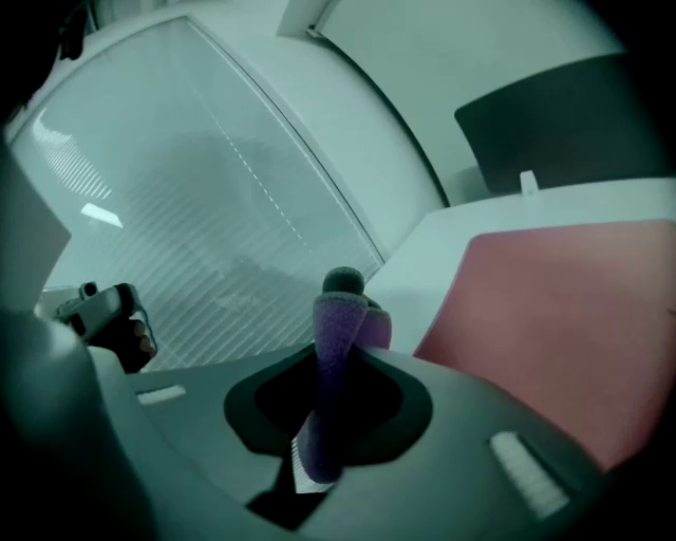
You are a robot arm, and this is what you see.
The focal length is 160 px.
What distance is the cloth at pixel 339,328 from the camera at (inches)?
It's roughly 3.5 in from the lens.
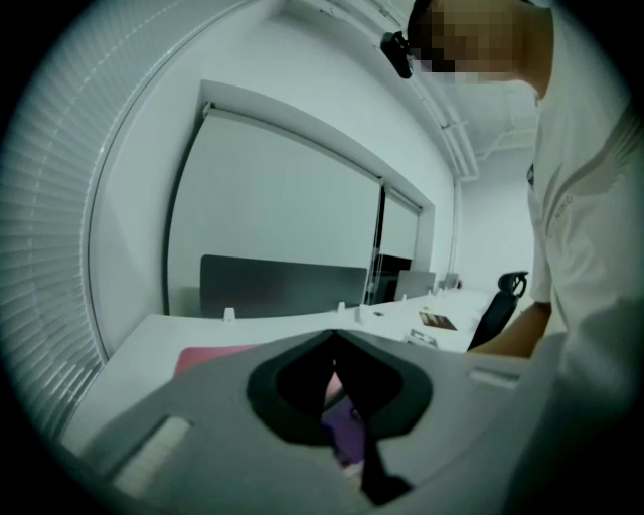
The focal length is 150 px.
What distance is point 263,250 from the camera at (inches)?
It's roughly 30.1 in from the lens.
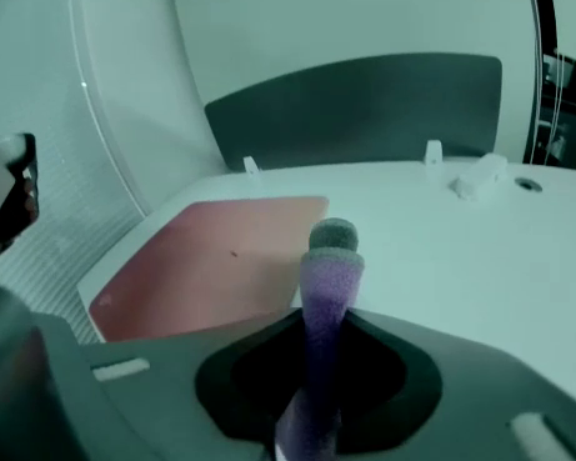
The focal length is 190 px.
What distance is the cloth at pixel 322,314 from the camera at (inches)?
It's roughly 3.4 in from the lens.
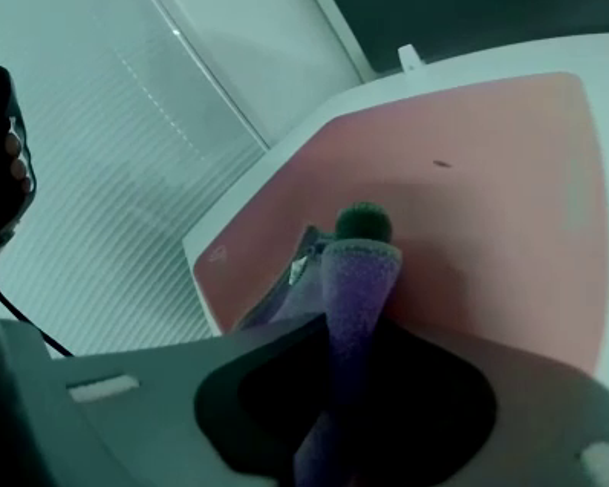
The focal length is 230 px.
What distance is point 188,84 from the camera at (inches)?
It's roughly 20.4 in from the lens.
